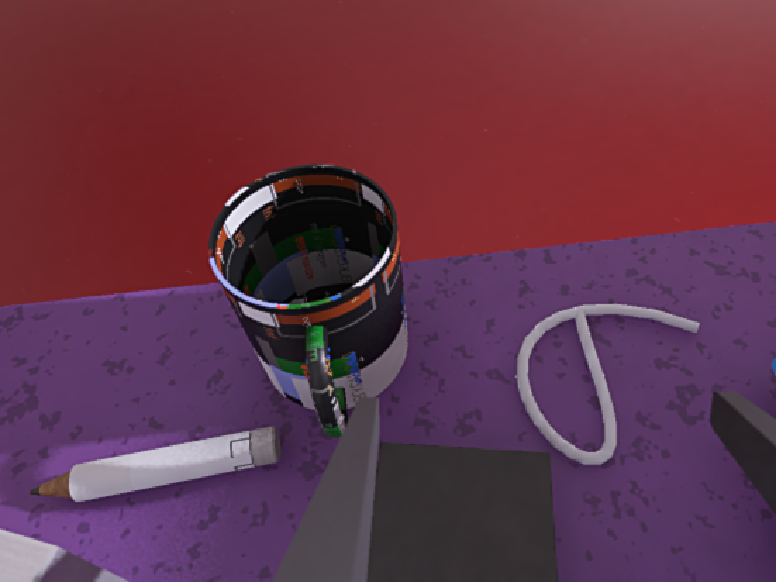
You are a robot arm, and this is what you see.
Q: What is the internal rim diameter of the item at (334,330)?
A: ~8 centimeters.
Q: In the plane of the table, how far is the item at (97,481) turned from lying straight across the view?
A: ~9 deg.
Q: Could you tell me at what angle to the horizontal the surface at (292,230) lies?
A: ~90 deg.
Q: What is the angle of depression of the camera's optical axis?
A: ~55 deg.
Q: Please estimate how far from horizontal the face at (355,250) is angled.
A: ~89 deg.
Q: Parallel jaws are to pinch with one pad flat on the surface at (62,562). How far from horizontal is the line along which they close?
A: ~0 deg.
